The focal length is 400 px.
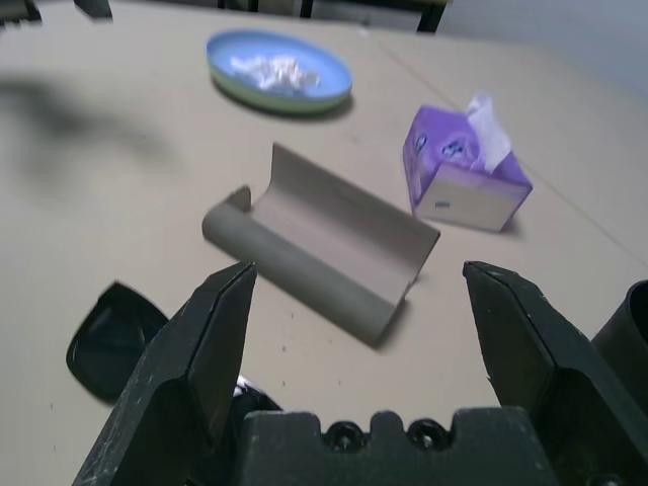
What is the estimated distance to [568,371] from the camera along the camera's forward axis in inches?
2.96

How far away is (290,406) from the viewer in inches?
8.87

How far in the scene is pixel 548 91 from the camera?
824 millimetres

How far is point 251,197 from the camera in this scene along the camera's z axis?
351 mm

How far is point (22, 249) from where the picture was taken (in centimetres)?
25.6

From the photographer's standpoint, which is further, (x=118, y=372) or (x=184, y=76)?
(x=184, y=76)

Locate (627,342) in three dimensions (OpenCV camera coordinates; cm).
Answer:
(13.4, 4.4, 17.3)

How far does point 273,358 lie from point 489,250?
24.0 cm

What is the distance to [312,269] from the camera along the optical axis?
27.5 centimetres

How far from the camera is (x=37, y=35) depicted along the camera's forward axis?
471mm

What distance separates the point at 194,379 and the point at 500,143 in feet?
1.15

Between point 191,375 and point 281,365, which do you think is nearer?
point 191,375

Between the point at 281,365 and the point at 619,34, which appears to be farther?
the point at 619,34

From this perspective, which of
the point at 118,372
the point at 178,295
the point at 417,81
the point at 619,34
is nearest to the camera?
the point at 118,372

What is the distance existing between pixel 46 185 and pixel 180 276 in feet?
0.44

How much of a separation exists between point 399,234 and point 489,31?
184.2 centimetres

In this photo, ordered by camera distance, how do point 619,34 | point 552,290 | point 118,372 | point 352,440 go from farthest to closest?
1. point 619,34
2. point 552,290
3. point 118,372
4. point 352,440

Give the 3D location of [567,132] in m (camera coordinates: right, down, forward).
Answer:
(0.418, -0.185, 0.671)

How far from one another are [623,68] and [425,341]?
154.6cm

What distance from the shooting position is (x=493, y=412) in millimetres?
62

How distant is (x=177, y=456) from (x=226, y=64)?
0.52 meters

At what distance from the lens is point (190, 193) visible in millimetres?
336

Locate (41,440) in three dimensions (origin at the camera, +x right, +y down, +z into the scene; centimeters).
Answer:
(-13.0, 9.3, 18.4)
